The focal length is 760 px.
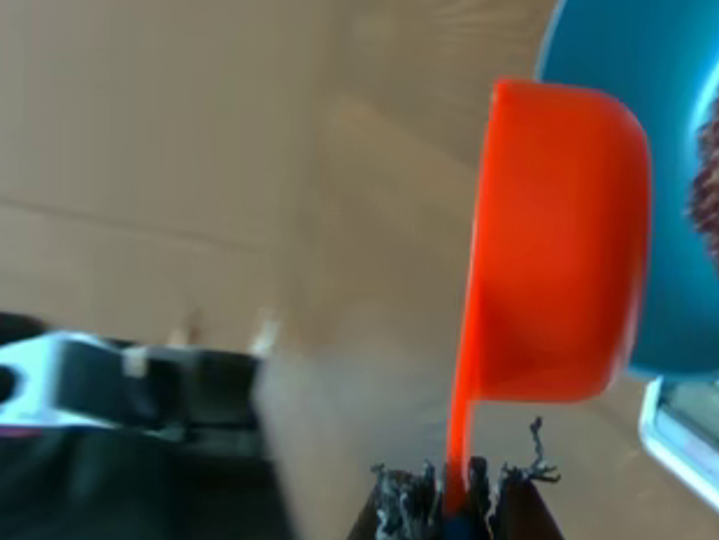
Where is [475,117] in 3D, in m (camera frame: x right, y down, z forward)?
(0.088, -0.114, 0.554)

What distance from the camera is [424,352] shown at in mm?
577

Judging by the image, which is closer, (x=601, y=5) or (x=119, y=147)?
(x=601, y=5)

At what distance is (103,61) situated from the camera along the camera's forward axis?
0.88 meters

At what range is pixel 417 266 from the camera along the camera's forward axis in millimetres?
617

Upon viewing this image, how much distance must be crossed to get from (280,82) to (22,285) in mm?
387

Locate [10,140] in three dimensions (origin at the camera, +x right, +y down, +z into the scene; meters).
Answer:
(-0.376, -0.143, 0.892)

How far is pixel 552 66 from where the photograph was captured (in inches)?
10.67

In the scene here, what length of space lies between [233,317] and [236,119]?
27.0 cm

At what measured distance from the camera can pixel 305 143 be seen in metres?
0.99

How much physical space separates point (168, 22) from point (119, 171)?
0.18m

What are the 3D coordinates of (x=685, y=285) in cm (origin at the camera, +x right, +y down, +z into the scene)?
(11.3, 0.5, 24.8)

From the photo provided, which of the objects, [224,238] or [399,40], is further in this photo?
[224,238]

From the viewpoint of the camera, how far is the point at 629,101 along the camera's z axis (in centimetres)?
27.4

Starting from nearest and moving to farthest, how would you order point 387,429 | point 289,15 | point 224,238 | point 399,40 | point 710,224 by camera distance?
point 710,224 → point 387,429 → point 399,40 → point 289,15 → point 224,238

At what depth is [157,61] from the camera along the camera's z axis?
90.0 centimetres

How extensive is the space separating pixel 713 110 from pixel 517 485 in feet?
0.75

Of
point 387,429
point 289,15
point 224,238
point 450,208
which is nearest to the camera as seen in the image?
point 450,208

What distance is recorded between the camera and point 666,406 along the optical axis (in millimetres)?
305

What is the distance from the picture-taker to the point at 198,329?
1.05 m

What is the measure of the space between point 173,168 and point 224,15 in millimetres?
195

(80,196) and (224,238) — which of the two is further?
(224,238)

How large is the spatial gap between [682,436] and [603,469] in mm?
75
